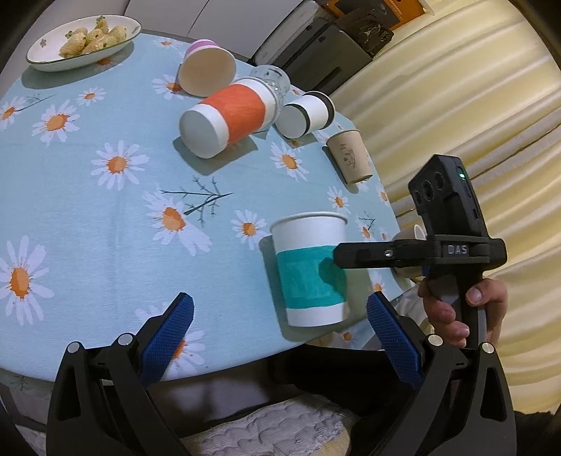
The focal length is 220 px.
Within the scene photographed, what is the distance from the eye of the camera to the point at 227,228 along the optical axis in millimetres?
195

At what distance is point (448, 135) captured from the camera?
681 mm

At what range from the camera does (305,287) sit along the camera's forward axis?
6.53 inches

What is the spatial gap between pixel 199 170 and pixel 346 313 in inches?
7.54

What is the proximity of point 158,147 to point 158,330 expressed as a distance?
0.17 m

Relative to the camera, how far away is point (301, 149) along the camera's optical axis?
32.6cm

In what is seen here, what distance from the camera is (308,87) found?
101.7cm

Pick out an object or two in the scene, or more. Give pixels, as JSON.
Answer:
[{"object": "round bench", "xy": [87, 196]}]

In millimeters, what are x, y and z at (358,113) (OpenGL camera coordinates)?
(433, 680, -1032)

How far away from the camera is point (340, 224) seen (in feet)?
0.58

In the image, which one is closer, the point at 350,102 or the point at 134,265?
the point at 134,265

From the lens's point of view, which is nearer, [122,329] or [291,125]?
[122,329]

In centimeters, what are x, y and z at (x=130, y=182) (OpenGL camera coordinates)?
(-12.8, 4.4, -14.8)

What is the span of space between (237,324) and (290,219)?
0.10 metres

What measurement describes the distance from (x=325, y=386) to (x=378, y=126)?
3.863 feet

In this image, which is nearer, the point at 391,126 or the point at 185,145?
the point at 185,145

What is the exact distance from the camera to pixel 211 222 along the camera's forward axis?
7.34 inches

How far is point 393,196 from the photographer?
91.9 centimetres
